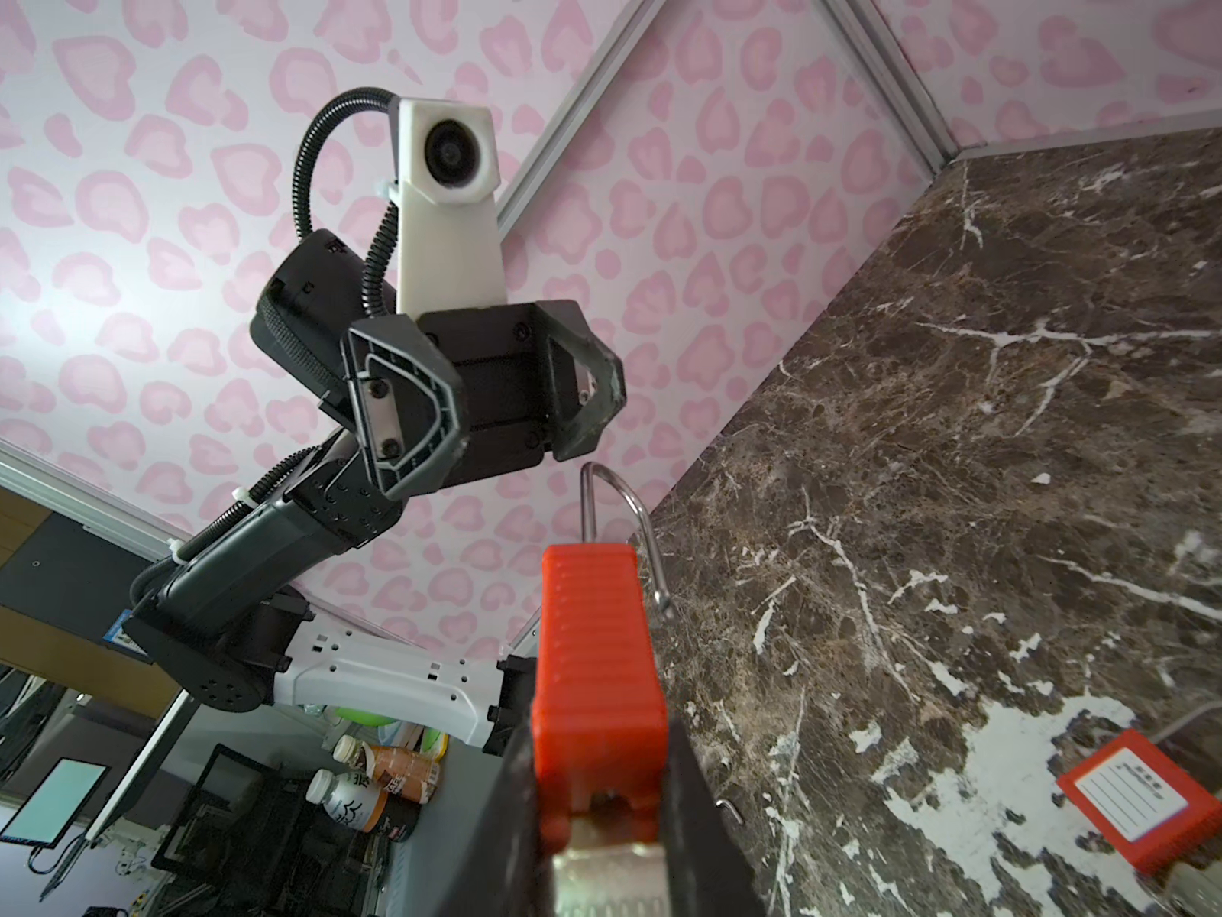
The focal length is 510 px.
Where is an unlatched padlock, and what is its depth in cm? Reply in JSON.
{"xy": [599, 711], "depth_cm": 7.6}
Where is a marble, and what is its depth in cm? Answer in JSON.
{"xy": [997, 533], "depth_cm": 37.1}
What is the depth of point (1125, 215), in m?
0.422
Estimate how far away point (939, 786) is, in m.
0.320
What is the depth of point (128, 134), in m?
0.557
